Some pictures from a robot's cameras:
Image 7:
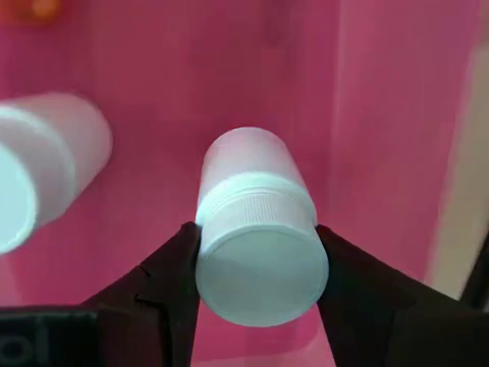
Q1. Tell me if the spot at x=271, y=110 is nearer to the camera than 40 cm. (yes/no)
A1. Yes.

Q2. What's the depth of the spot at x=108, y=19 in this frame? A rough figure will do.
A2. 13 cm.

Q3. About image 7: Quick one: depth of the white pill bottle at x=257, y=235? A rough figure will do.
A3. 8 cm.

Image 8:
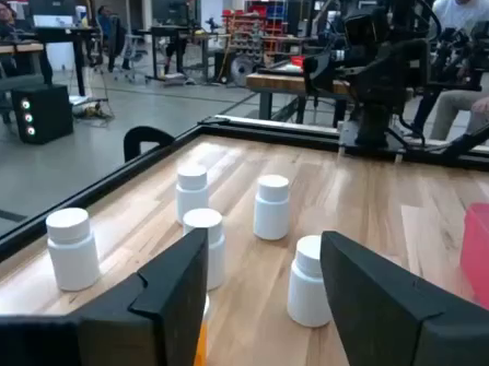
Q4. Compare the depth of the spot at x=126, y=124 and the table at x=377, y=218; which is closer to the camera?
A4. The table at x=377, y=218.

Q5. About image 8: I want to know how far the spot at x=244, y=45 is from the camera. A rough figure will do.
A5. 409 cm.

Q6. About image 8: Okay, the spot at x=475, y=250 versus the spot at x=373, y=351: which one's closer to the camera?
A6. The spot at x=373, y=351.

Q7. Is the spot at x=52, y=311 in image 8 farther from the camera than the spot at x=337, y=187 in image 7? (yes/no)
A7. Yes.

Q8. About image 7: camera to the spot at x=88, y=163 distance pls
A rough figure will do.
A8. 12 cm.

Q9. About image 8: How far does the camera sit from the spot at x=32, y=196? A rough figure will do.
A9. 213 cm.

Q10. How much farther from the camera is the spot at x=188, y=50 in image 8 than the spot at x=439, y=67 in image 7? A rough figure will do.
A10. 473 cm.

